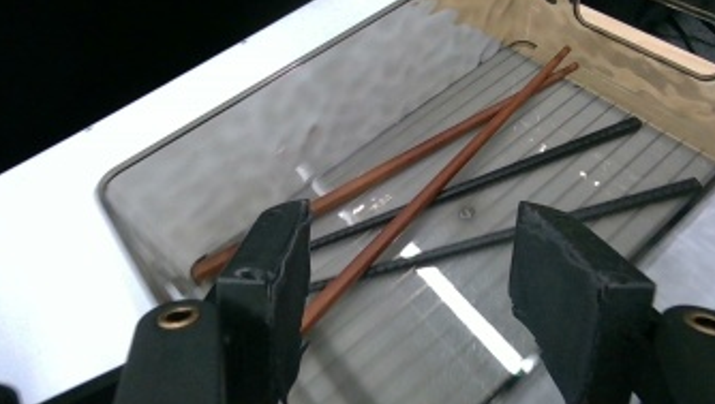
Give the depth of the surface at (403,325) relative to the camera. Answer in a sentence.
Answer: From the lens, the surface at (403,325) is about 20.7 cm away.
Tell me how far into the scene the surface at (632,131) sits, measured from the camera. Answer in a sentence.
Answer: Measured from the camera, the surface at (632,131) is 24.8 cm away.
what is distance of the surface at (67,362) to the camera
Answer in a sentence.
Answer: The surface at (67,362) lies at roughly 22.4 cm from the camera.
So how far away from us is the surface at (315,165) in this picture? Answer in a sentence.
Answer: The depth of the surface at (315,165) is 25.8 cm.
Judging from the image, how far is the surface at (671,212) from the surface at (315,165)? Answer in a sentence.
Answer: The straight-line distance between the surface at (671,212) and the surface at (315,165) is 17.9 cm.
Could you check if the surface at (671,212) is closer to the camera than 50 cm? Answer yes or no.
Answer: yes
